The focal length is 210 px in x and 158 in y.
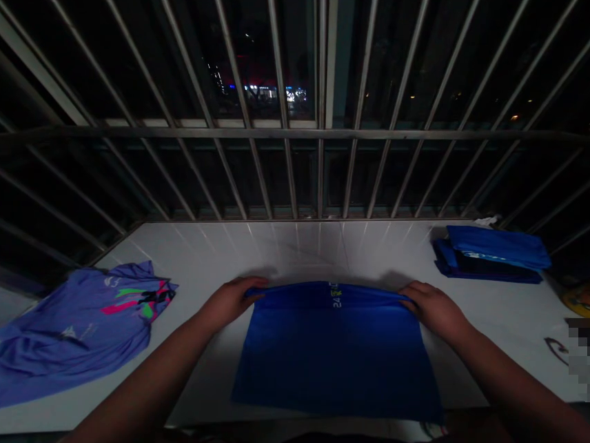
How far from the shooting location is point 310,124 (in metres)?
0.619

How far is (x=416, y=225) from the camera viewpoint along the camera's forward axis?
2.868 feet

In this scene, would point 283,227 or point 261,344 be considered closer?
point 261,344

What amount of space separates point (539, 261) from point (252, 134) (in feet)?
3.034

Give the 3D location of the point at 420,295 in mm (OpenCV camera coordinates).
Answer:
(258, 202, 405)

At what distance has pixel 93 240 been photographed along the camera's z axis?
800mm

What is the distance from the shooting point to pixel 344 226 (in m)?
0.922

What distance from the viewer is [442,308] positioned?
0.374 m

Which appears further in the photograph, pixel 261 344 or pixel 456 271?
pixel 456 271

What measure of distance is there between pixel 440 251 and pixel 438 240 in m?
0.063

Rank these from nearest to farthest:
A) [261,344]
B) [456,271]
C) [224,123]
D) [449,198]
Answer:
[261,344] → [456,271] → [224,123] → [449,198]

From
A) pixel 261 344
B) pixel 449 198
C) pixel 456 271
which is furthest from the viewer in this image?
pixel 449 198

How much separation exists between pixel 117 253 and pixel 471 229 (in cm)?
124.5

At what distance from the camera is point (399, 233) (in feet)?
2.978

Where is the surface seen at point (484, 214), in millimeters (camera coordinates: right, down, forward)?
(816, -41, 810)

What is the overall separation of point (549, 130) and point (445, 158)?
29.6 centimetres

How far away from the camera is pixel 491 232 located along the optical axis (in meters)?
0.586

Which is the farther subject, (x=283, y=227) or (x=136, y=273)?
(x=283, y=227)

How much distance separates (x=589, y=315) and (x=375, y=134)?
0.821 metres

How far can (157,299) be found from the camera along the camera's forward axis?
2.027 ft

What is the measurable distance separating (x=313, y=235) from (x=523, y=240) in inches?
29.11

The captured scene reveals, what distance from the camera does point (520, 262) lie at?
0.510 metres

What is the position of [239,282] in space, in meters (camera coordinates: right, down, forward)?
(-0.114, 0.172, 0.481)
